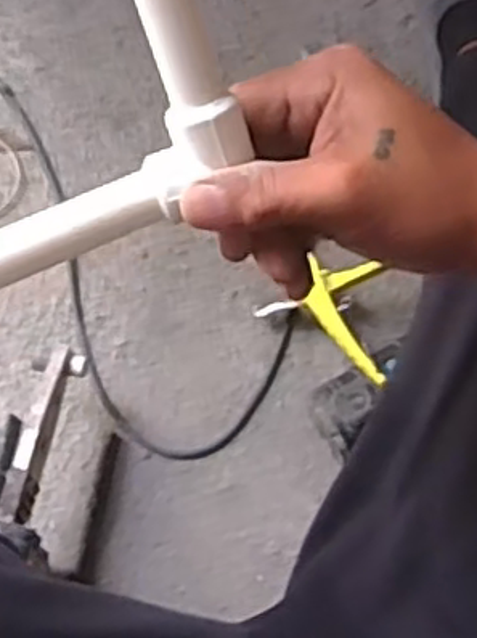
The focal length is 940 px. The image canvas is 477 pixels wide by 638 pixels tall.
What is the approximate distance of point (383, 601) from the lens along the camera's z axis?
0.537 m

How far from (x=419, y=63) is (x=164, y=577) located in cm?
63.4

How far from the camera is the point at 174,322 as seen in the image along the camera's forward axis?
3.207ft

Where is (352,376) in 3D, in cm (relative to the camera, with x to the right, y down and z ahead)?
(10.4, 5.3, 85.8)

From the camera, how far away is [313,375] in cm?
94.5

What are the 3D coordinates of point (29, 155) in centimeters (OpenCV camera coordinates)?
(-23.0, -18.0, 103.9)

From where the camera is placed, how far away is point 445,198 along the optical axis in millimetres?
338

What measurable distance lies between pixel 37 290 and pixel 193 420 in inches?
8.45

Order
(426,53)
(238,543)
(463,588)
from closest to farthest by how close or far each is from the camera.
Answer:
(463,588) < (238,543) < (426,53)

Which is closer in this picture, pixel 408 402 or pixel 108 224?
pixel 108 224

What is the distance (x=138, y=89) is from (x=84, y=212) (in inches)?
28.74

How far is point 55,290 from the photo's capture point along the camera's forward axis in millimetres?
984

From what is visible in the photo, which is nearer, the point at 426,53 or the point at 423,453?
the point at 423,453

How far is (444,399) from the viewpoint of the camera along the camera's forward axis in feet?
1.792

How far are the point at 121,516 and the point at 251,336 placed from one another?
21.7 centimetres

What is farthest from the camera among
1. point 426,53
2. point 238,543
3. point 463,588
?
point 426,53

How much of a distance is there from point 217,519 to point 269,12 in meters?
0.591

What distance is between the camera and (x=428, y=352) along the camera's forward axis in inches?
21.69

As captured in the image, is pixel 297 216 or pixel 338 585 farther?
pixel 338 585

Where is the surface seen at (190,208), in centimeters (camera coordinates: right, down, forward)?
(-1.8, -4.1, 34.9)

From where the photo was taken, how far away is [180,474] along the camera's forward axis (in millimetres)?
928

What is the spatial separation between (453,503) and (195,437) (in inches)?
17.15

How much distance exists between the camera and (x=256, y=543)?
0.911m
